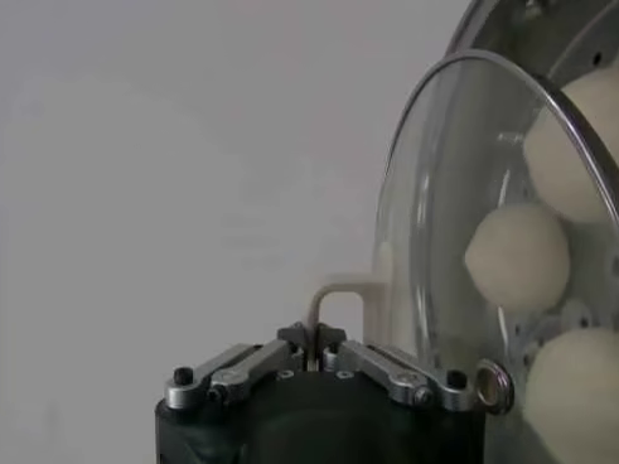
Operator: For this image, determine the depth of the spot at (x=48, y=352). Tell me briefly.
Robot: 50.1 cm.
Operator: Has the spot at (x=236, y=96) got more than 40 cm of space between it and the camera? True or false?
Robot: true
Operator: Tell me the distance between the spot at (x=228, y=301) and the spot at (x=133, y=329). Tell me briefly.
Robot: Estimated: 12.6 cm.
